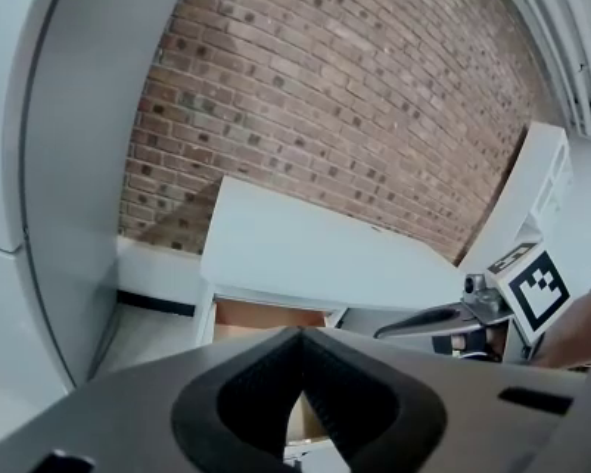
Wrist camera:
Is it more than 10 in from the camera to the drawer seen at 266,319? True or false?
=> True.
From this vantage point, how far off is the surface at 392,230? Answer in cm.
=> 121.9 cm.
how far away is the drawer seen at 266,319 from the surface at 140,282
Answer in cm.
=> 74.9 cm.
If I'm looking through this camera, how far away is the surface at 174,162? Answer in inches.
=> 30.2 in.
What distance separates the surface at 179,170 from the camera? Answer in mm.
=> 786 mm.
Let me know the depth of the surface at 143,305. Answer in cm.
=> 97.5 cm.
